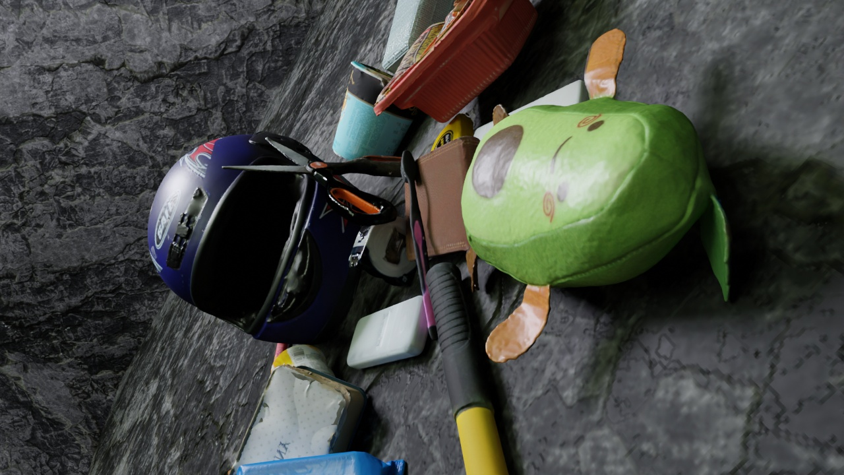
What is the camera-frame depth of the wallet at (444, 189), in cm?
56.5
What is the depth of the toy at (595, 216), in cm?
38.8
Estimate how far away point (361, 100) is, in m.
0.756
